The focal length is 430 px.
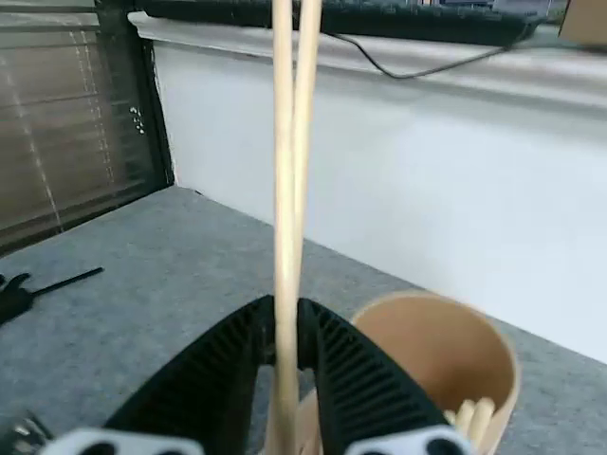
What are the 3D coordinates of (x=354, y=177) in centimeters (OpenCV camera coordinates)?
(4.5, -5.8, 49.7)

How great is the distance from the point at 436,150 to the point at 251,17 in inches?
9.84

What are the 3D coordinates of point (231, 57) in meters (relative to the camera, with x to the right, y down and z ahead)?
(-0.104, -0.213, 0.537)

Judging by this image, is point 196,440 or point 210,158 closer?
point 196,440

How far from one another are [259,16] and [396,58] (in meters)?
0.173

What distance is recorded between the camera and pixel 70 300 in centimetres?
45.4

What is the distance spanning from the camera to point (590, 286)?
1.259 ft

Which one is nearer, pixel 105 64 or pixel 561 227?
pixel 561 227

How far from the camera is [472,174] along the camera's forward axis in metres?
0.407

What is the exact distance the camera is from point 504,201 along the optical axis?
1.310 ft

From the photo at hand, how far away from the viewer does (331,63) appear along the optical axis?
43.3 cm

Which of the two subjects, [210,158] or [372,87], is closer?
[372,87]

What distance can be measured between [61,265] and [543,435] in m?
0.526

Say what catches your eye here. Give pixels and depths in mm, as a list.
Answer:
- cup (445, 350): 225 mm

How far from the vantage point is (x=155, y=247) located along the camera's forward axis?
0.541m

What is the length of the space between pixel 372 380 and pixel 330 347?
16 mm

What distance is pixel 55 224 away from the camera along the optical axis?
644mm

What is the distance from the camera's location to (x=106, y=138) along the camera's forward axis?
659mm
